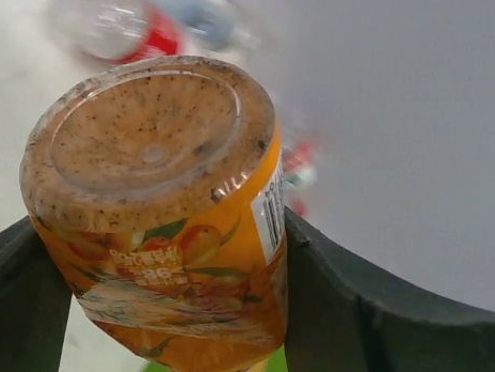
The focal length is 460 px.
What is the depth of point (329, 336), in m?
0.08
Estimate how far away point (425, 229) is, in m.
0.74
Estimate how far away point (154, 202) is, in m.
0.09
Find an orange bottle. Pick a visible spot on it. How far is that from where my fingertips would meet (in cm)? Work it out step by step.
Where the fingertips would meet: at (172, 211), depth ≈ 14.9 cm
Orange bottle: at (152, 166), depth ≈ 9.4 cm
Ahead = object depth - fingertip depth = 9.4 - 14.9 = -5.5 cm
Right of the fingertips ≈ -0.2 cm
Down from the fingertips ≈ -1.5 cm
Distance = √(ahead² + right² + down²) = √((-5.5)² + (-0.2)² + (-1.5)²) = 5.7 cm
